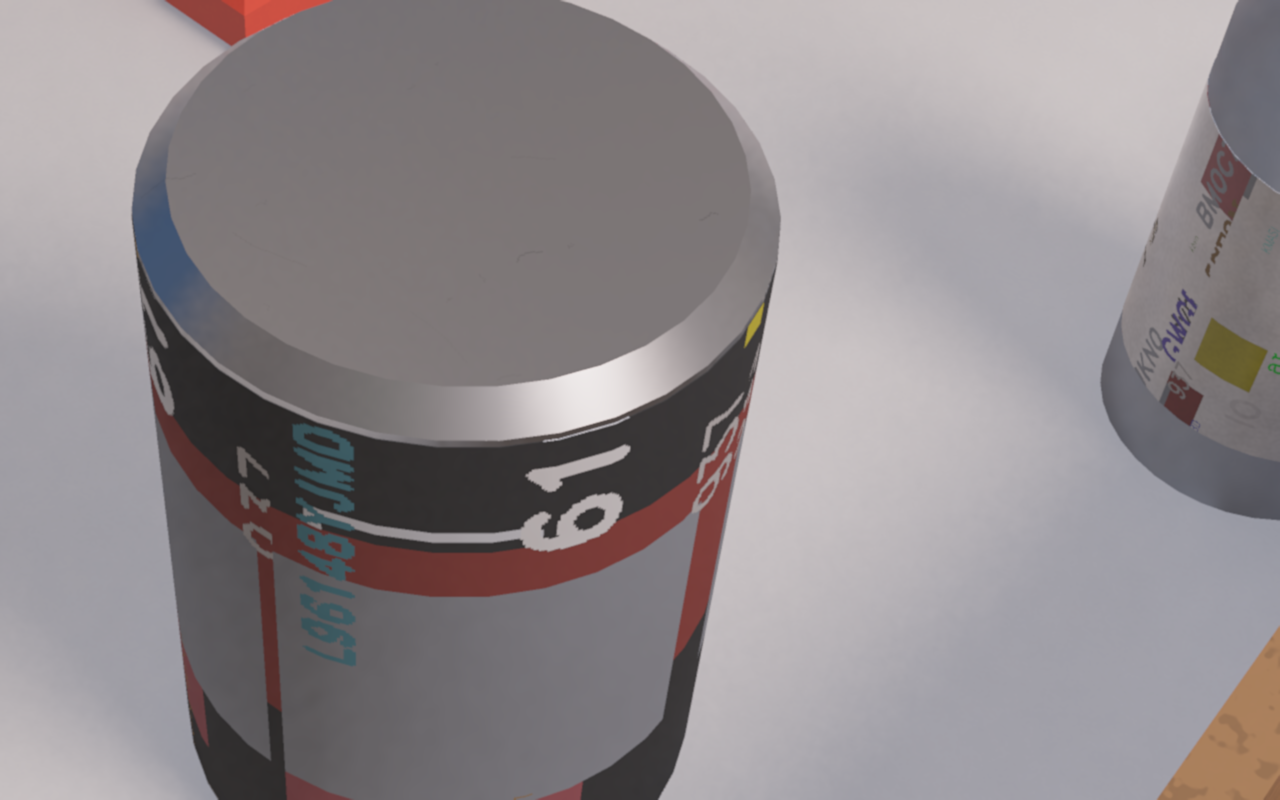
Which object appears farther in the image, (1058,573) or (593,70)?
(1058,573)

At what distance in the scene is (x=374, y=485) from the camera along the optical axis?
23.5 centimetres

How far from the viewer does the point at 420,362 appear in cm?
23.0

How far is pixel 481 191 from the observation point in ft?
0.813

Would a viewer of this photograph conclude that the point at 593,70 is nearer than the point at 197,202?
No

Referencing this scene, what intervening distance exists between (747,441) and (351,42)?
13.1cm

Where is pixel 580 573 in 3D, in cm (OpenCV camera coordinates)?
(-0.7, 2.0, 25.2)

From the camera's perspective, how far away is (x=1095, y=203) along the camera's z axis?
1.375 feet

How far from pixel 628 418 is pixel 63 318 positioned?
0.173 metres

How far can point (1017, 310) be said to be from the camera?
1.307ft

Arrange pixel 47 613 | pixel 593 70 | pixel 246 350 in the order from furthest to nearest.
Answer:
pixel 47 613 → pixel 593 70 → pixel 246 350

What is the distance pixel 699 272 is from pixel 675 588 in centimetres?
4.7

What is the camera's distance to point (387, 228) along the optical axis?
24.3cm

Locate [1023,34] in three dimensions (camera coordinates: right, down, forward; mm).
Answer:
(78, -75, 451)

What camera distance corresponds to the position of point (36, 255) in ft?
1.265

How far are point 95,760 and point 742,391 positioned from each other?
0.406 ft

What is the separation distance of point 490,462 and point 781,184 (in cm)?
19.3

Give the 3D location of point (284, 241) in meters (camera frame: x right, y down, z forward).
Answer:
(-0.039, -0.017, 0.240)

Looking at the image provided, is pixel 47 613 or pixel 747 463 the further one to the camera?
pixel 747 463

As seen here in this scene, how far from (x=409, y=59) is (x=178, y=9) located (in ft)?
0.597

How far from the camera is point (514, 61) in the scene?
26.3 cm

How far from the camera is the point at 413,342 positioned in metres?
0.232

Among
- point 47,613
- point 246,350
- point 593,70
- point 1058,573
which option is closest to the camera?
point 246,350
